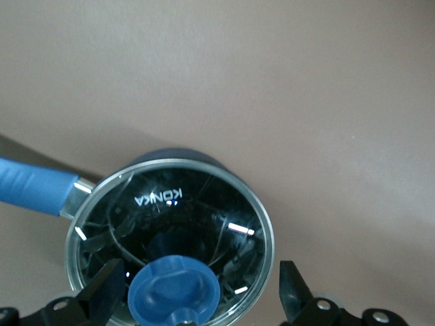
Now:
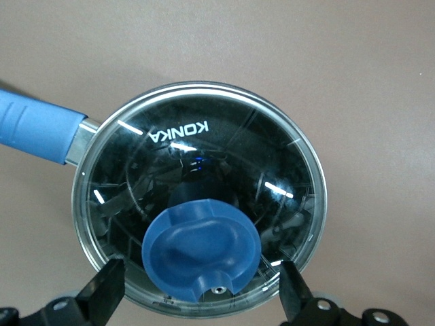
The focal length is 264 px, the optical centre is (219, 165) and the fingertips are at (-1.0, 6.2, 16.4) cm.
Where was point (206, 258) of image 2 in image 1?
[177, 298]
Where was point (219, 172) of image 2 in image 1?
[190, 223]
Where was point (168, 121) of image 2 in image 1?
[150, 188]
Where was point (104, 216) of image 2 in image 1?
[85, 252]
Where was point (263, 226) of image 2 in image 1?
[226, 260]
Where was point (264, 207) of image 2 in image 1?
[225, 245]
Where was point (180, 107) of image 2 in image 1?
[160, 177]
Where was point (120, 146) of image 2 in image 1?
[109, 204]
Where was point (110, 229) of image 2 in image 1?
[89, 263]
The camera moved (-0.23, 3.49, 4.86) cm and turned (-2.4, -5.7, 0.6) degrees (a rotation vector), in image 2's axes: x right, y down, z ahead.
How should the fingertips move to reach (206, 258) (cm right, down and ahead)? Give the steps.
Match in image 1: (177, 298)
Lens distortion: small
Corrected for the turn = (177, 298) rotated by (2.4, 5.7, -0.6) degrees = (205, 283)
Shift in y = 283 − 258 = 25 px
Pixels from centre = 283 − 165 = 118 px
Depth = (focal length × move down − pixels from centre × move ahead) ÷ shift = (264 × 3.49 − 118 × 4.86) ÷ 25 = (921.36 − 573.48) ÷ 25 = 347.88 ÷ 25 = 13.9 cm
Right of the camera = (x − centre x) × depth ÷ focal length = (206 − 219) × 13.9 ÷ 264 = -0.7 cm
Down from the camera = (y − centre y) × depth ÷ focal length = (258 − 165) × 13.9 ÷ 264 = 4.9 cm
Offset = (right, down, depth) − fingertips = (-0.7, 4.9, 13.9) − (-1.0, 6.2, 16.4) = (0.3, -1.3, -2.5) cm
Between the fingers? maybe
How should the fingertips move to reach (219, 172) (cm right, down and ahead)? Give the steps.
Match in image 1: (190, 223)
Lens distortion: small
Corrected for the turn = (190, 223) rotated by (2.4, 5.7, -0.6) degrees = (217, 211)
Shift in y = 211 − 172 = 39 px
Pixels from centre = 211 − 165 = 46 px
Depth = (focal length × move down − pixels from centre × move ahead) ÷ shift = (264 × 3.49 − 46 × 4.86) ÷ 39 = (921.36 − 223.56) ÷ 39 = 697.8 ÷ 39 = 17.9 cm
Right of the camera = (x − centre x) × depth ÷ focal length = (219 − 219) × 17.9 ÷ 264 = 0.0 cm
Down from the camera = (y − centre y) × depth ÷ focal length = (172 − 165) × 17.9 ÷ 264 = 0.5 cm
Offset = (right, down, depth) − fingertips = (0.0, 0.5, 17.9) − (-1.0, 6.2, 16.4) = (1.0, -5.7, 1.5) cm
Between the fingers? no
